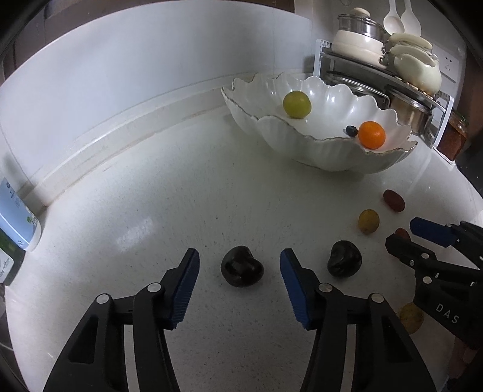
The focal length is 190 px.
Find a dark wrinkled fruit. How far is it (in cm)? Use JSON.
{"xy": [240, 270], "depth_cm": 11.4}
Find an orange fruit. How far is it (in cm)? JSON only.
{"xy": [371, 134], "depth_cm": 20.2}
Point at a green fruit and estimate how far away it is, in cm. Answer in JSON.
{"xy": [297, 105], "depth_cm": 25.3}
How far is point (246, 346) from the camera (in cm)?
9.7
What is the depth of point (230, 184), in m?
0.194
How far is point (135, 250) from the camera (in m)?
0.146
